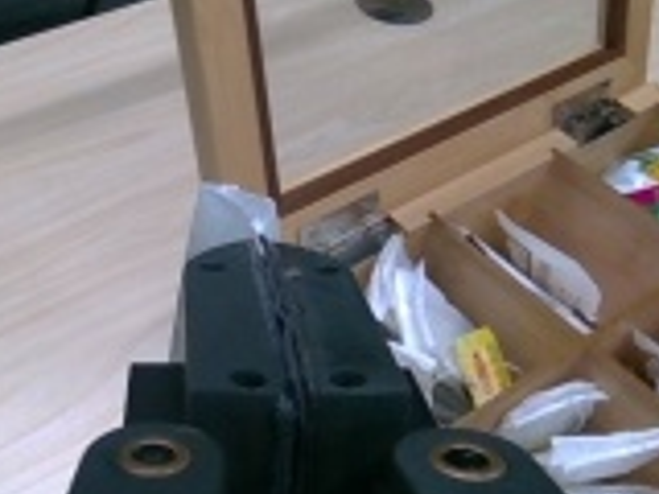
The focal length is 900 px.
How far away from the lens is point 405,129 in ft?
1.118

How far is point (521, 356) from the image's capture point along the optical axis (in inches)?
12.78

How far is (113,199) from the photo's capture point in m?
0.429

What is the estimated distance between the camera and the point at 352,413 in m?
0.083

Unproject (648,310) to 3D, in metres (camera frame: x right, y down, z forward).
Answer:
(0.109, 0.023, 0.330)

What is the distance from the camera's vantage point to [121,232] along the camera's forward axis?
1.356 feet

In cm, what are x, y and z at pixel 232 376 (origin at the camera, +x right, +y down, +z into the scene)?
(-0.9, 1.3, 8.5)

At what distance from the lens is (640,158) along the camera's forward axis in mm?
409

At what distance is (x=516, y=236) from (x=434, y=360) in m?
0.093

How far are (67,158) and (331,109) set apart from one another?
19.1 cm

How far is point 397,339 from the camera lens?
29.9 centimetres

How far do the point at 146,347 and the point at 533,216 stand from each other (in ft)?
0.556

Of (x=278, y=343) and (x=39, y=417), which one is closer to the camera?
(x=278, y=343)

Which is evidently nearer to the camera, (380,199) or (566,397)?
(566,397)

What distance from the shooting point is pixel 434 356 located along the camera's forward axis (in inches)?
11.34

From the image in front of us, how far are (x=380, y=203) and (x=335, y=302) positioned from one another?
23.1 centimetres

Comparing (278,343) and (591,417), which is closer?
(278,343)

